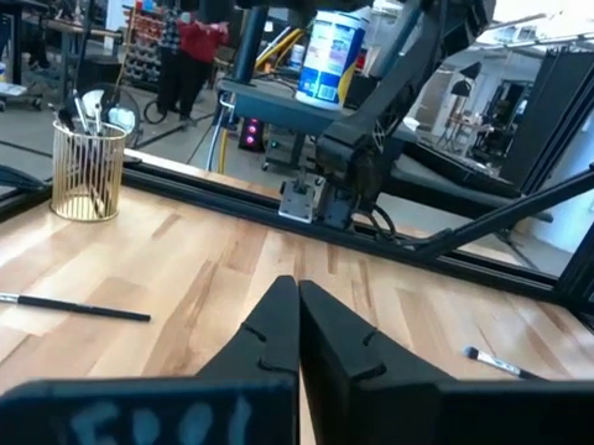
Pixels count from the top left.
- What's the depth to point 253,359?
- The camera is 6.3 cm from point 253,359.
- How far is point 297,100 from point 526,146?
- roughly 347.5 cm
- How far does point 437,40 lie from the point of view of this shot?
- I'd say 56.8 cm.
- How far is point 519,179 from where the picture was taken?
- Around 368.0 cm.
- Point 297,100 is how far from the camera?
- Close to 86.3 cm.
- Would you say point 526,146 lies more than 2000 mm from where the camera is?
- Yes.
